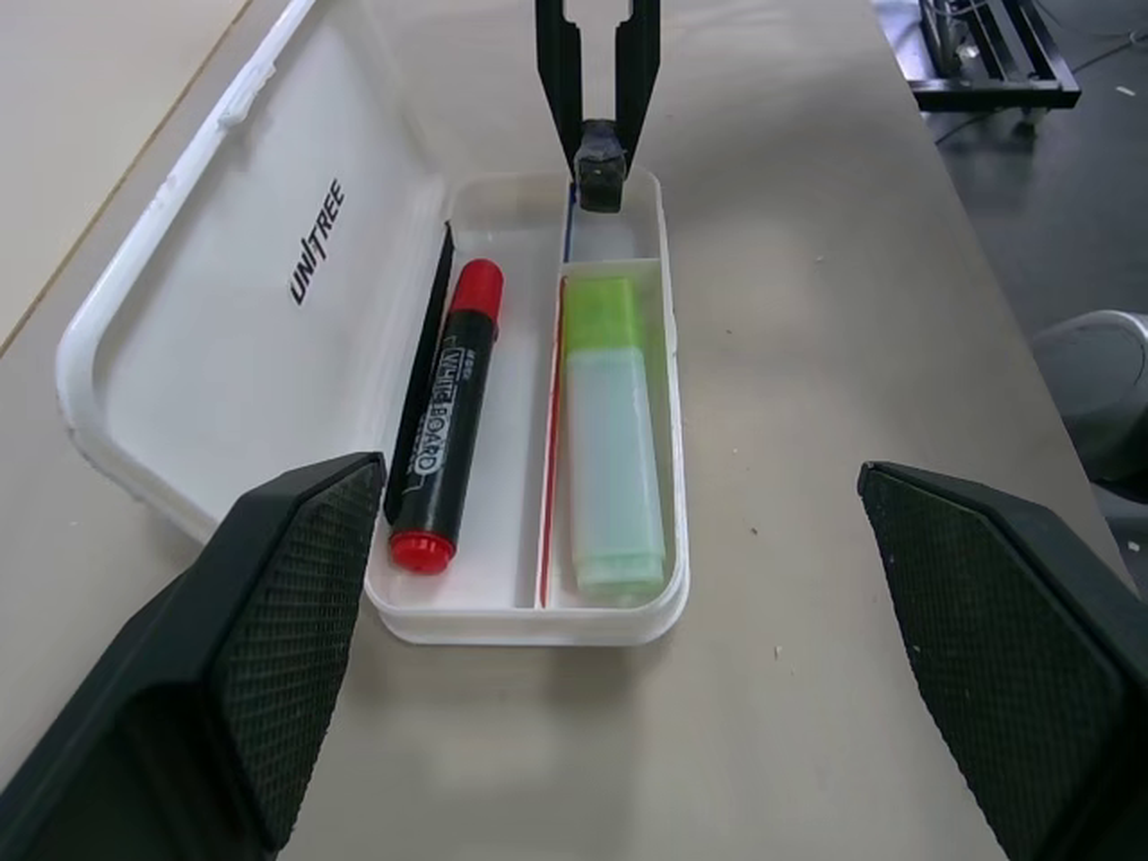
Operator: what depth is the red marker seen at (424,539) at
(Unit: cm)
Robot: 18.6 cm
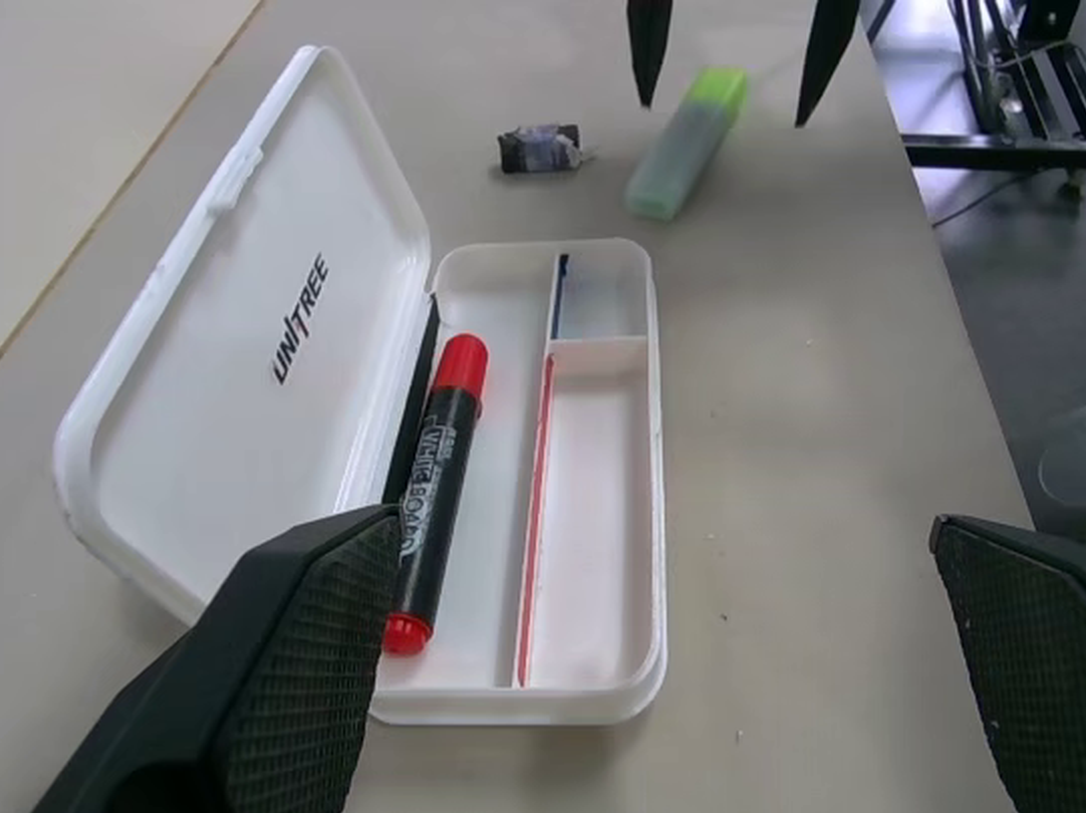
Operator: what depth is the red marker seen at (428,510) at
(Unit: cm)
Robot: 22.6 cm
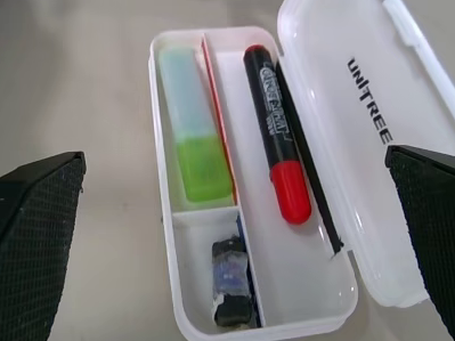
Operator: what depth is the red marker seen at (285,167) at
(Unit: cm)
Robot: 25.3 cm
